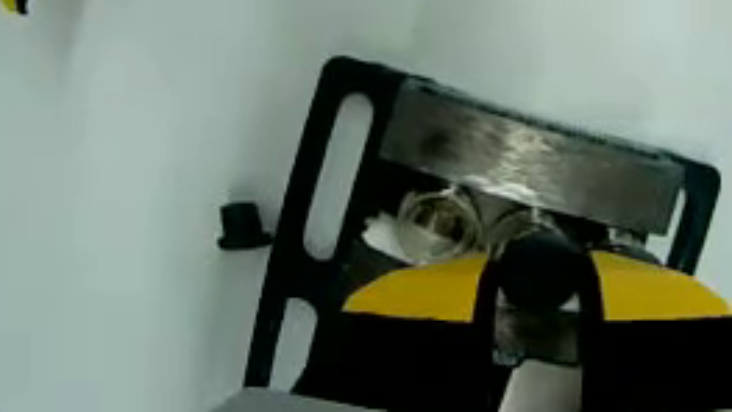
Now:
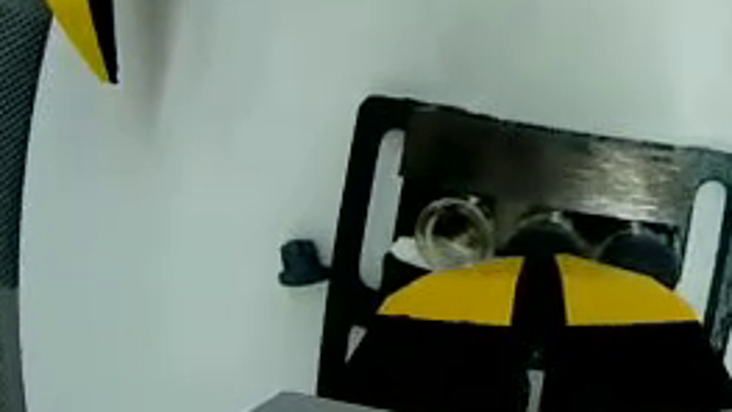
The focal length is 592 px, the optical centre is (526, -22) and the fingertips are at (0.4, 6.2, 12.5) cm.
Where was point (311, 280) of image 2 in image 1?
[250, 245]
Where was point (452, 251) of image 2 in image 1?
[423, 240]
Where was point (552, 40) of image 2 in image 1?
[527, 19]
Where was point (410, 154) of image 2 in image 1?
[379, 126]
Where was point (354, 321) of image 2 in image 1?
[293, 292]
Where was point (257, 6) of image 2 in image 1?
out of view
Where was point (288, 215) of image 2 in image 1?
[228, 174]
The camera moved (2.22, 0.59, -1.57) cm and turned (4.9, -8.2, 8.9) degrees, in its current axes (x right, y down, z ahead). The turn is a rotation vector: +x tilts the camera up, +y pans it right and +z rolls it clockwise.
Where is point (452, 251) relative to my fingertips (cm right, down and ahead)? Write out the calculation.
Match in image 1: (423, 240)
Lens distortion: large, but it has little effect on this depth
Without the rotation = (423, 240) rotated by (-4.9, 8.2, -8.9) degrees = (553, 307)
Parallax in x = 553 - 452 = 101 px
Pixels from centre = 553 - 526 = 27 px
Depth = (focal length * move right - pixels from centre * move ahead) / parallax = (592 * 2.22 - 27 * (-1.57)) / 101 = (1314.24 - (-42.39)) / 101 = 1356.63 / 101 = 13.4 cm
Right of the camera: about -1.8 cm
Down from the camera: about 6.7 cm
Offset = (right, down, depth) - fingertips = (-1.8, 6.7, 13.4) - (0.4, 6.2, 12.5) = (-2.2, 0.5, 0.9) cm
Is that point where the fingertips would close? maybe
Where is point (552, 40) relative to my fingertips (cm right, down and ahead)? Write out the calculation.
Match in image 1: (527, 19)
Lens distortion: small
Without the rotation = (527, 19) rotated by (-4.9, 8.2, -8.9) degrees = (623, 64)
Parallax in x = 623 - 552 = 71 px
Pixels from centre = 623 - 526 = 97 px
Depth = (focal length * move right - pixels from centre * move ahead) / parallax = (592 * 2.22 - 97 * (-1.57)) / 71 = (1314.24 - (-152.29)) / 71 = 1466.53 / 71 = 20.7 cm
Right of the camera = (x - centre x) * depth / focal length = (552 - 526) * 20.7 / 592 = 0.9 cm
Down from the camera = (y - centre y) * depth / focal length = (40 - (-22)) * 20.7 / 592 = 2.2 cm
Offset = (right, down, depth) - fingertips = (0.9, 2.2, 20.7) - (0.4, 6.2, 12.5) = (0.5, -4.0, 8.2) cm
Is that point where the fingertips would close? no
